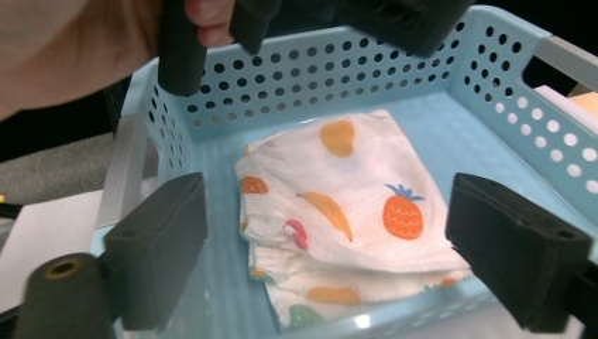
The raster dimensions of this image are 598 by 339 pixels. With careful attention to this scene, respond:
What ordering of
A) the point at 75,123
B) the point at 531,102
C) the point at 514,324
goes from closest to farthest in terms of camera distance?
the point at 514,324 → the point at 531,102 → the point at 75,123

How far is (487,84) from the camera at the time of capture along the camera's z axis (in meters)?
0.27

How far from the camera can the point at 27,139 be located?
1198 mm

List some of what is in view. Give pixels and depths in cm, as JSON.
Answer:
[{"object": "basket", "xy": [494, 91], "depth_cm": 26.1}, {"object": "folded cloth", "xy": [337, 212], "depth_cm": 20.6}]

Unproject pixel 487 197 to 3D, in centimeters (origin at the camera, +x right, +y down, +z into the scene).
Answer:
(4.8, 0.7, 7.8)

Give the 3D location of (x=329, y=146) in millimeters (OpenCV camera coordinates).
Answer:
(24, -18, 239)

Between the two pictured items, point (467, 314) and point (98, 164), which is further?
point (98, 164)

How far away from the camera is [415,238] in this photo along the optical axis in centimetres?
18.9

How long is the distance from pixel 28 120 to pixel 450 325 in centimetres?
150.8

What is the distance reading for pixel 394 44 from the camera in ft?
0.33

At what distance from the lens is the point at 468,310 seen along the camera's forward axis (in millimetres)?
172

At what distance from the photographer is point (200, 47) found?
0.16 meters

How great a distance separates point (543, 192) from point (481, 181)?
0.19m

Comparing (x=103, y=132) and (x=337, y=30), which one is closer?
(x=337, y=30)

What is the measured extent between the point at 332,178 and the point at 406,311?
130 mm

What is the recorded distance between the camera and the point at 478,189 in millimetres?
81

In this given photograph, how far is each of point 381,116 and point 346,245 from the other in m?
0.12

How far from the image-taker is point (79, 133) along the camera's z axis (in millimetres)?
1251
